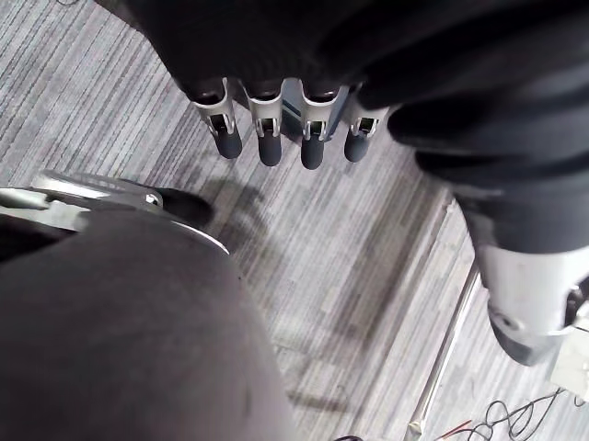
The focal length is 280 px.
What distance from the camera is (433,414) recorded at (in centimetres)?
94.7

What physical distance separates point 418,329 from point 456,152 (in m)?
0.946

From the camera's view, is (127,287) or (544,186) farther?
(127,287)

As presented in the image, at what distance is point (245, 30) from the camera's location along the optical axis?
63 mm

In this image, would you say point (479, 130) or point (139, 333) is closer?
point (479, 130)

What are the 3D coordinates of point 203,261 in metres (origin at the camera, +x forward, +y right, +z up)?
(0.145, -0.052, -0.017)

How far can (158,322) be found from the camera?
0.099m

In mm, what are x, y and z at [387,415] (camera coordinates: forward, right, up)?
(876, 263, -583)

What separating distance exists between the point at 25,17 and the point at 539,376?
1892 mm

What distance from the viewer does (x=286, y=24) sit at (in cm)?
6.1

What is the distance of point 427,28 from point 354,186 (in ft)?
2.350

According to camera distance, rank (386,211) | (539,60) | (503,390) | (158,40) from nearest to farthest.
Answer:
(539,60)
(158,40)
(386,211)
(503,390)

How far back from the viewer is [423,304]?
34.98 inches

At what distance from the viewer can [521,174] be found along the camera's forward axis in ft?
0.215

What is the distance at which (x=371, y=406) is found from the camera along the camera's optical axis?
0.848 meters

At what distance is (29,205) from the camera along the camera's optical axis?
0.146m

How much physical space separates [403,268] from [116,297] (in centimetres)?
83.7

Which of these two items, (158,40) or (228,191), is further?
(228,191)

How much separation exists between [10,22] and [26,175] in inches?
10.30

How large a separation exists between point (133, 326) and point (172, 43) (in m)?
0.084

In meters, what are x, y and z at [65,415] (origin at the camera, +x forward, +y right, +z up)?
(0.065, -0.056, -0.044)

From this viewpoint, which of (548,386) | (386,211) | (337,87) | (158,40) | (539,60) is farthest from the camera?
(548,386)

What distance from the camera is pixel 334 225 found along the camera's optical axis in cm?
74.2
